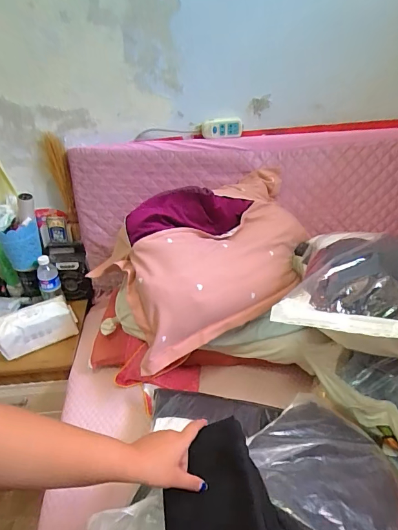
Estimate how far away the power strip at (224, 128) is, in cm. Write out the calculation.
Edges: (200, 129), (243, 127)
Real size ≈ 12.8 cm
Size in pixels = √((243 − 200)² + (129 − 127)²) = 43 px
Focal length ≈ 360 px
Distance = focal length × real size ÷ size in pixels = 360 × 12.8 ÷ 43 = 107.2 cm
